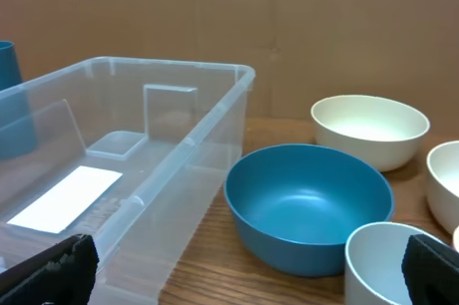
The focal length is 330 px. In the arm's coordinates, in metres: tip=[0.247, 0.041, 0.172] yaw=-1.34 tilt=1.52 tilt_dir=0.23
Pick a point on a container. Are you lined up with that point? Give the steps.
Container: at (306, 216)
Going straight down, the gripper lands: below the picture
Error right in the picture ≈ 0.068 m
Error up in the picture ≈ 0.224 m
Picture right, in the arm's axes = (cos(yaw), sin(yaw)) = (cos(-1.34), sin(-1.34)) = (0.229, -0.973)
Picture up, in the arm's axes = (-sin(yaw), cos(yaw)) = (0.973, 0.229)
Move = error right · picture right + error up · picture up = 0.068 · (0.229, -0.973) + 0.224 · (0.973, 0.229) = (0.234, -0.015) m
New position = tip + move = (0.247, 0.041) + (0.234, -0.015) = (0.481, 0.026) m
Distance to move = √(0.234² + (-0.015)²) = 0.234 m
Lined up (within 0.02 m)? 0.234 ≥ 0.02, so no
